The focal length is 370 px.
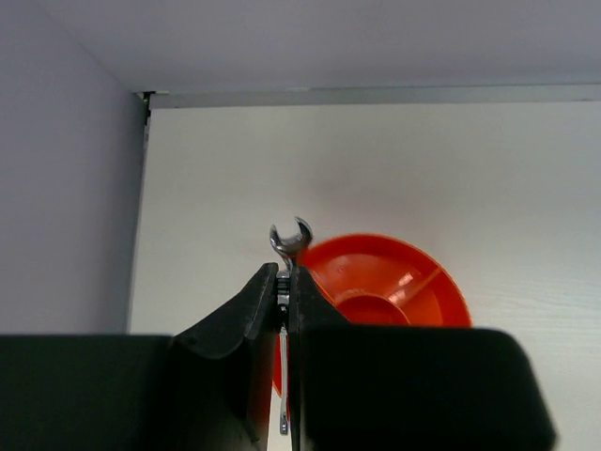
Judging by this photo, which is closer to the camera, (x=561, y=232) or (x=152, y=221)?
(x=561, y=232)

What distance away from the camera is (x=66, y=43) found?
335 millimetres

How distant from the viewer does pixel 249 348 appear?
72mm

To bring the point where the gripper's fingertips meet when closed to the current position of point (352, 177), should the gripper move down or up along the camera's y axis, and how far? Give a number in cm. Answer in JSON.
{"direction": "up", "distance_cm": 7.2}

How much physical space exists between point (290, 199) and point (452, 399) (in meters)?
0.351

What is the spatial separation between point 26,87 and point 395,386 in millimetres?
379

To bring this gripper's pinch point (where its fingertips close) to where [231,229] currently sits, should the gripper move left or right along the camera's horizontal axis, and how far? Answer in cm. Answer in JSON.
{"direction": "left", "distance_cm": 6.2}

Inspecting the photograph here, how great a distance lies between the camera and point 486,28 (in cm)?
29.4

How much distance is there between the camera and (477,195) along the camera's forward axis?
1.161 feet

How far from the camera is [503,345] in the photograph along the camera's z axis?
0.033 meters

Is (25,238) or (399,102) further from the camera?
(399,102)

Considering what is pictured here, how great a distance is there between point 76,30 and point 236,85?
0.498ft

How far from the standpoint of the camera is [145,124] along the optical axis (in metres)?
0.423

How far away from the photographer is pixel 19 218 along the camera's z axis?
0.969 feet

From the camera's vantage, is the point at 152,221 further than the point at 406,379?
Yes

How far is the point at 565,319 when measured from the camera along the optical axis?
12.90 inches

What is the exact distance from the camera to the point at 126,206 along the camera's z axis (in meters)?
0.415

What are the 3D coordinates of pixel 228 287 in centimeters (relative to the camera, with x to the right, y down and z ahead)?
(-6.9, 5.7, 37.3)

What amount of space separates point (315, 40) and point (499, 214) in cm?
23.5

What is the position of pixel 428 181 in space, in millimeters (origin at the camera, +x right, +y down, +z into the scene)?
(130, -49, 362)

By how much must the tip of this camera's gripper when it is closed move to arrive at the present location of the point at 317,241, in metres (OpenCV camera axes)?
(0.026, -0.006, 0.217)

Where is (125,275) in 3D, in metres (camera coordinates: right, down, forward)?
(-0.190, 0.049, 0.404)

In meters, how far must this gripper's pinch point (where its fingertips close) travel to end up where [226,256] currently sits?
0.238

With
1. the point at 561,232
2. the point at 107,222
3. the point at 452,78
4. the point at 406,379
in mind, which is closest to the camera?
the point at 406,379

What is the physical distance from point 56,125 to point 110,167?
7.7 centimetres

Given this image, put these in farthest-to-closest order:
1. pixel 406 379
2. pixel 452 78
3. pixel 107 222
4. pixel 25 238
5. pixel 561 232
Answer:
pixel 107 222 > pixel 452 78 > pixel 561 232 > pixel 25 238 > pixel 406 379

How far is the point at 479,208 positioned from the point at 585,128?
0.419ft
